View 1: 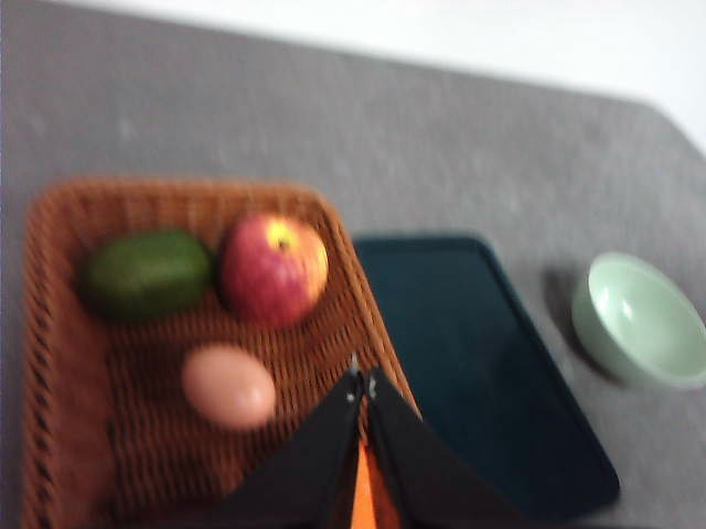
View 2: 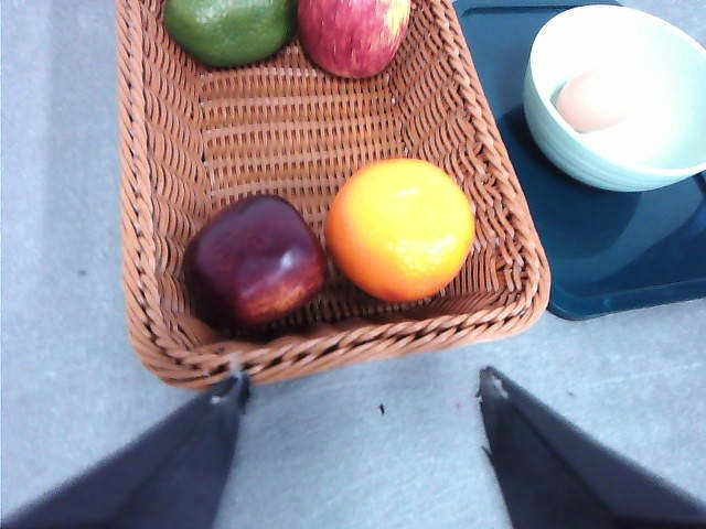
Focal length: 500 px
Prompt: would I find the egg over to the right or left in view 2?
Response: Right.

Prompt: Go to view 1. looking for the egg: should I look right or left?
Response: Left.

